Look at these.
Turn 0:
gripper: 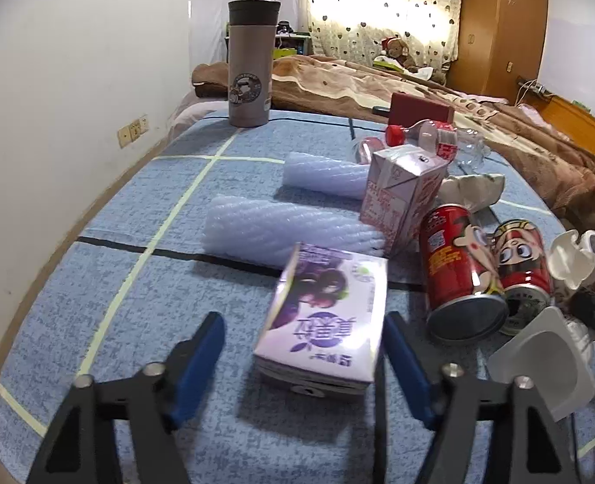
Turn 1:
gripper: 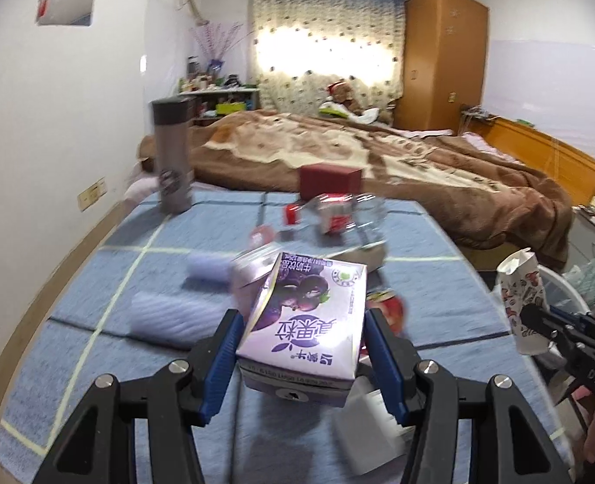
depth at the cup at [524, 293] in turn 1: 14.6 cm
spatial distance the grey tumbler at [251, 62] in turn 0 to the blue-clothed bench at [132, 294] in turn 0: 32.2 cm
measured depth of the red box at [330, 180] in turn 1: 45.3 cm
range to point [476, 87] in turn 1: 163.2 cm
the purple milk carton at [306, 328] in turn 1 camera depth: 10.9 cm
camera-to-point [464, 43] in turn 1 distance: 143.2 cm
